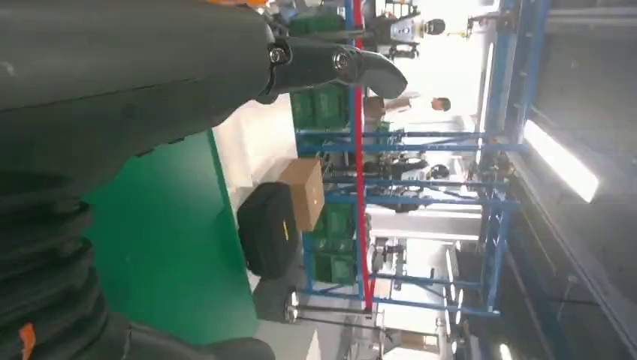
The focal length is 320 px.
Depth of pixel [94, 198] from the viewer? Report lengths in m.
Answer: About 0.50 m.
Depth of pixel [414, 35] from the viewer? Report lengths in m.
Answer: About 3.32 m.
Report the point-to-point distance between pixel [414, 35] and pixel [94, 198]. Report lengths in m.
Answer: About 3.48 m.
